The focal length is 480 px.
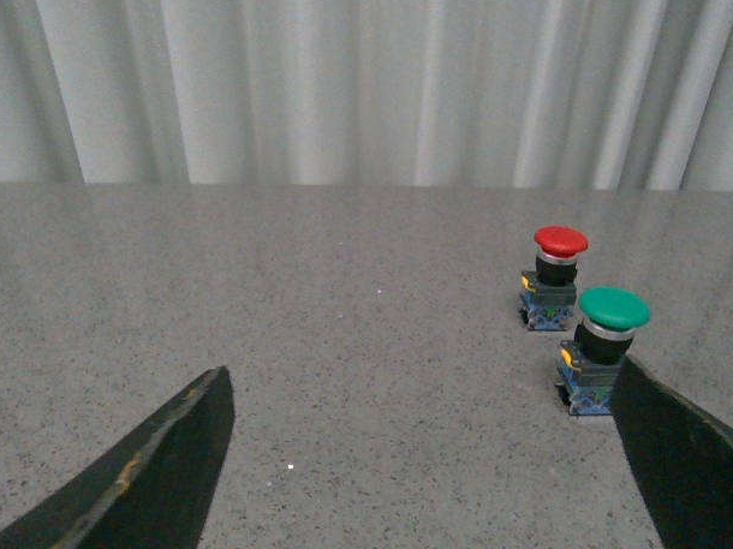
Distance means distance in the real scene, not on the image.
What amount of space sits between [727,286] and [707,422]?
0.452 metres

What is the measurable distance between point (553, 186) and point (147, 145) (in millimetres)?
584

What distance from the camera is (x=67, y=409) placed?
0.301 m

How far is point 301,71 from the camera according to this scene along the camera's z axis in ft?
1.984

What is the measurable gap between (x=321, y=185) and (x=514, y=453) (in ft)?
1.617

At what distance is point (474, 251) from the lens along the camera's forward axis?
497mm

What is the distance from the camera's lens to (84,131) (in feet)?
2.104

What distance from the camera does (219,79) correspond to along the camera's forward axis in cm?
62.0

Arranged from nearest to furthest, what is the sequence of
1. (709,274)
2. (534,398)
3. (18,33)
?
1. (534,398)
2. (709,274)
3. (18,33)

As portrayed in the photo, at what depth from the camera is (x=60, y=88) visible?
0.614 meters

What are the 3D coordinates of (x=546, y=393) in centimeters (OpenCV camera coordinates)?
(11.9, 7.8, 31.4)

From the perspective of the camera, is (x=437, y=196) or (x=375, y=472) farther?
(x=437, y=196)

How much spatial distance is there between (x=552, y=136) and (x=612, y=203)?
121 mm

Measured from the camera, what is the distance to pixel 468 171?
68.3 cm

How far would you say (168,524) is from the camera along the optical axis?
0.075 m

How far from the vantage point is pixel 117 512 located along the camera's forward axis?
6.2 cm

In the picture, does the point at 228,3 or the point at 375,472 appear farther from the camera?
the point at 228,3

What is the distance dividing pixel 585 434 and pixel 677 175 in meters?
0.550

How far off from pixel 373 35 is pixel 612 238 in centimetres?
37.9

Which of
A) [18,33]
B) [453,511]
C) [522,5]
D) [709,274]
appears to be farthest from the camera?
[18,33]

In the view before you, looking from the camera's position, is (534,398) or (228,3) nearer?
(534,398)

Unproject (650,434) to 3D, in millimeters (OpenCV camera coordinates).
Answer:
(52, 29, 86)

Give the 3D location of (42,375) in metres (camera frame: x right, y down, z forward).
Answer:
(-0.223, 0.070, 0.329)
